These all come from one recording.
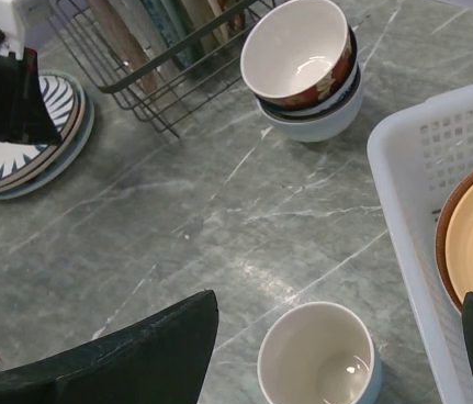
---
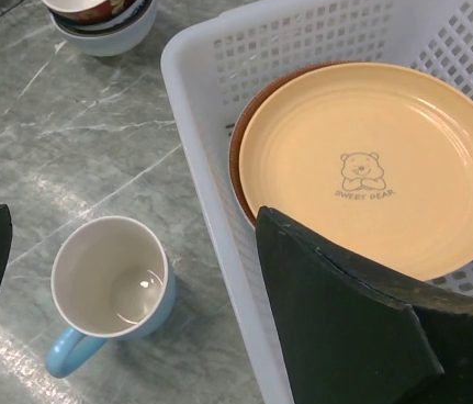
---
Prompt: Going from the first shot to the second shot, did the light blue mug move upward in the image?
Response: yes

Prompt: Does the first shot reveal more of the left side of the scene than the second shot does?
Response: yes

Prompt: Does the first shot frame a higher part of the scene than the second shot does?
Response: yes

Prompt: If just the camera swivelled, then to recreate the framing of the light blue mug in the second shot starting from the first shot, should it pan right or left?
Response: right

